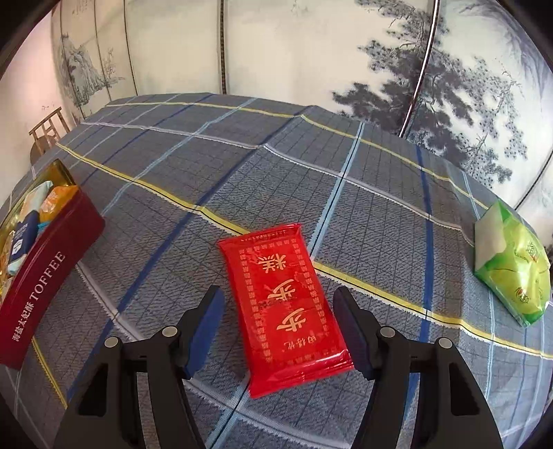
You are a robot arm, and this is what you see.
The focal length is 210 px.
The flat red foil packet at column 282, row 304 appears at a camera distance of 4.7 in.
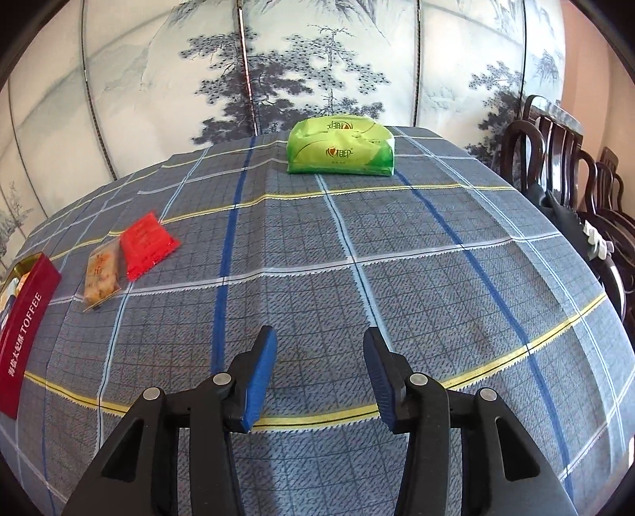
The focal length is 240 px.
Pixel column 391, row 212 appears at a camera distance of 9.1 in.
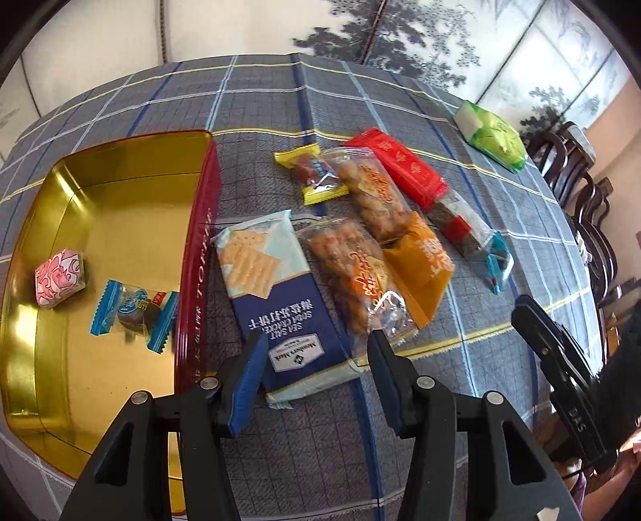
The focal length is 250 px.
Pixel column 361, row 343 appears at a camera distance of 6.1 in.
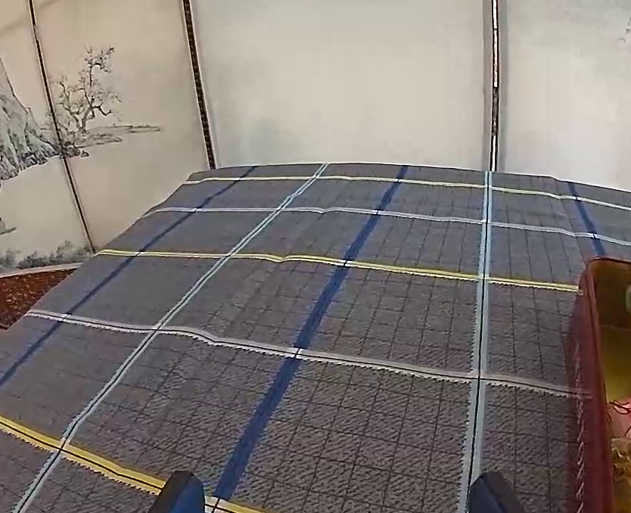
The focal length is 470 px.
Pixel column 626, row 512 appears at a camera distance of 5.0 in.
